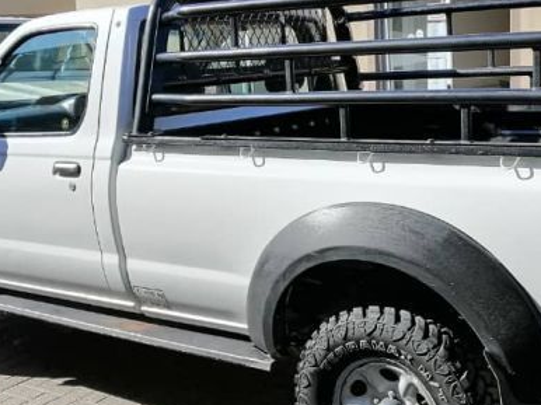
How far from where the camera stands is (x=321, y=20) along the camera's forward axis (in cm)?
506

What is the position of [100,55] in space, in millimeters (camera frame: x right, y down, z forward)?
(-730, -633, 3971)

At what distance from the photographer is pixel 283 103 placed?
11.1 ft

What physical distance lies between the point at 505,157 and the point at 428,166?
0.27m

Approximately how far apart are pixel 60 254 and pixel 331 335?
1.57m

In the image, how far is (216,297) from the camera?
11.8 ft

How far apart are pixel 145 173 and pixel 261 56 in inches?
27.5

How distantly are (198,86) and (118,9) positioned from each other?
476mm

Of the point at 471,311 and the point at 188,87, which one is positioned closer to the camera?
the point at 471,311

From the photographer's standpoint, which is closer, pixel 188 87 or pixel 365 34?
pixel 188 87

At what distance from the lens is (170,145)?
365 cm

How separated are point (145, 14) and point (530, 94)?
185 centimetres

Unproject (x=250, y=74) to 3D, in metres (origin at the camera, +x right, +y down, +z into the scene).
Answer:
(-0.10, -0.63, 4.51)

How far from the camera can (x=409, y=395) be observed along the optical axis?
3074 millimetres

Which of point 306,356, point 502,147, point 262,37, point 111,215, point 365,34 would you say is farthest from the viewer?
point 365,34

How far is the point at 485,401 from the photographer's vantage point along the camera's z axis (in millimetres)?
2889

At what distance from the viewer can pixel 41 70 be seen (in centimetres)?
444

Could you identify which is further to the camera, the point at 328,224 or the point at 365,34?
the point at 365,34

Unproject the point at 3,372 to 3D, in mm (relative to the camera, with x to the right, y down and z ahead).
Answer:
(-1445, 925, 4970)

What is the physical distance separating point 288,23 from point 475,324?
248cm

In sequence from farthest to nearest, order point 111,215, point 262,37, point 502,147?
point 262,37 > point 111,215 > point 502,147

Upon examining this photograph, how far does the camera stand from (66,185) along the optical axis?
13.2 feet

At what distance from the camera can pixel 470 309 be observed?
108 inches
